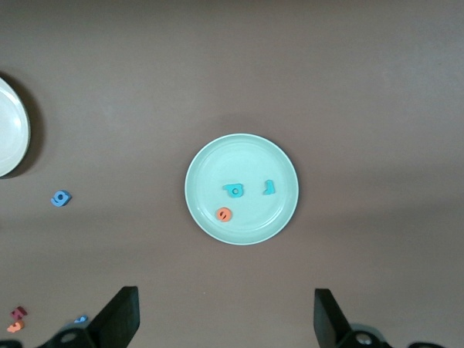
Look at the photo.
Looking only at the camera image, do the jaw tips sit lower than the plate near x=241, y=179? Yes.
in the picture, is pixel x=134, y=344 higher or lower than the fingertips In the picture, pixel x=134, y=344 appears lower than the fingertips.
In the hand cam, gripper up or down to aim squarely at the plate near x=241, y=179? Move the hand up.
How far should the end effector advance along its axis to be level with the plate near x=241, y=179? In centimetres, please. 38.2 centimetres ahead.
